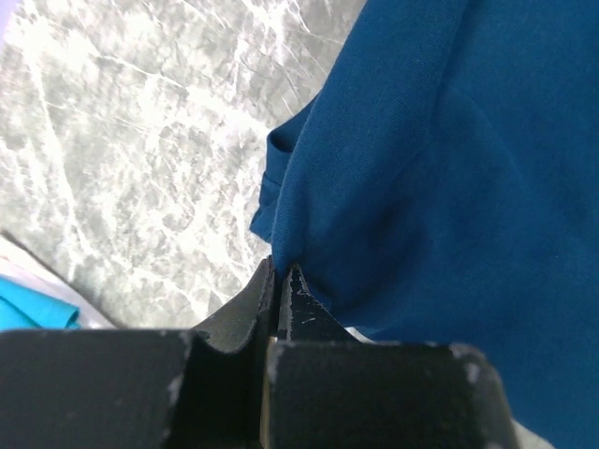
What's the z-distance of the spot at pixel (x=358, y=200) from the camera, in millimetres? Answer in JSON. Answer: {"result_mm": 150}
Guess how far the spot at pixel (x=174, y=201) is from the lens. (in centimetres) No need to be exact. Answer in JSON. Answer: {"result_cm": 25}
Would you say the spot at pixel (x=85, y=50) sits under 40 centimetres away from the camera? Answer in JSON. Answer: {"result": true}
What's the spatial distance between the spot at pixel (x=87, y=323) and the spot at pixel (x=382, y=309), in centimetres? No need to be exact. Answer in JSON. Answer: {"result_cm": 21}
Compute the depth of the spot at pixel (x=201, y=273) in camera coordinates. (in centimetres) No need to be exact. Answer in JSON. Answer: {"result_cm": 24}
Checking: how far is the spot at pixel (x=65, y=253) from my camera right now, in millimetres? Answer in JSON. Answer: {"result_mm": 279}
